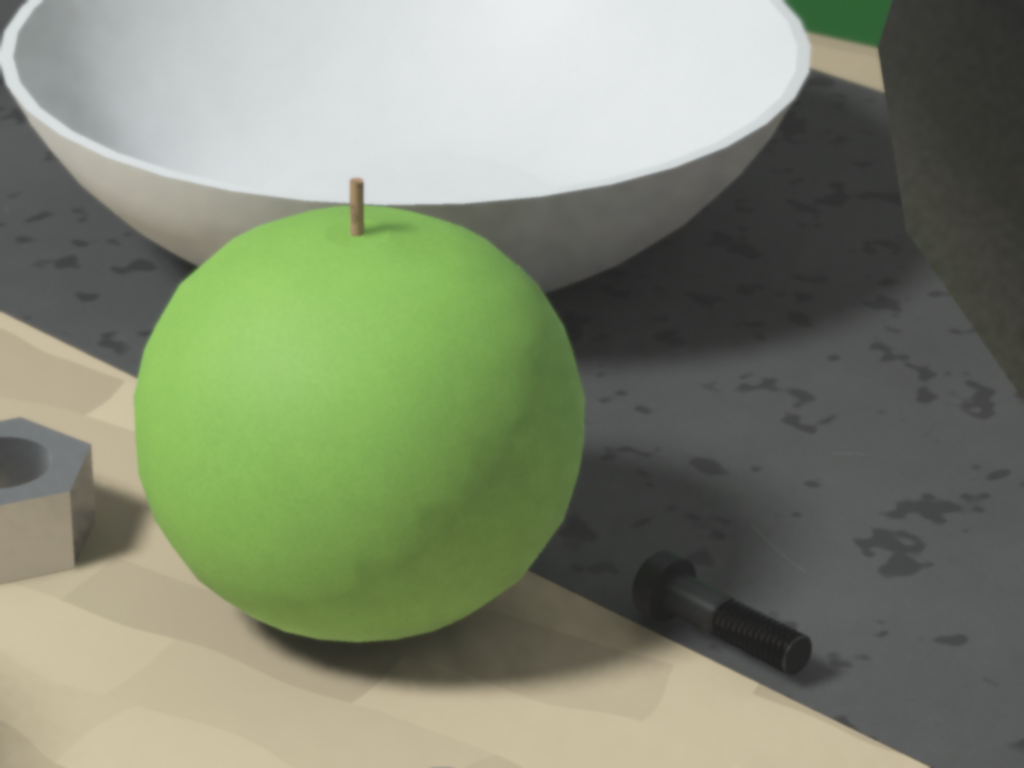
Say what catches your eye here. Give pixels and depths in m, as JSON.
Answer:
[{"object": "bolt", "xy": [716, 613], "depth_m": 0.561}]

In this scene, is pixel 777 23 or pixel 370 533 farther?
pixel 777 23

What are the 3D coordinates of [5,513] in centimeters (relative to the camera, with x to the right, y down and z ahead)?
(-9.4, 2.4, 57.7)

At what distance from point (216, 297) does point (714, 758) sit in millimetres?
117

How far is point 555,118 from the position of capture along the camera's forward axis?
75.9cm

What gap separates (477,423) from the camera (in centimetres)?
52.8

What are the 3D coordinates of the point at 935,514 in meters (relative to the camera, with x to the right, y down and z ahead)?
(0.083, 0.026, 0.610)

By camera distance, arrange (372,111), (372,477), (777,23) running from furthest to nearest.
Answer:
(372,111) → (777,23) → (372,477)

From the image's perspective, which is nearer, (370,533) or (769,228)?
(370,533)

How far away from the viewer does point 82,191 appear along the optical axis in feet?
2.44

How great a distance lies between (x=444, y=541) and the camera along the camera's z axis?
53.1 centimetres

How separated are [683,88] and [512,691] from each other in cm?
22.9

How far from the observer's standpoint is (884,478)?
62.3cm

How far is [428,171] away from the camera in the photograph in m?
0.74

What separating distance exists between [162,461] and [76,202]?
8.25 inches

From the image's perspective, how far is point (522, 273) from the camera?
557 mm

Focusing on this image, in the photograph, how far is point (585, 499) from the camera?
61.4 cm

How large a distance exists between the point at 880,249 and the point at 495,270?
0.19m
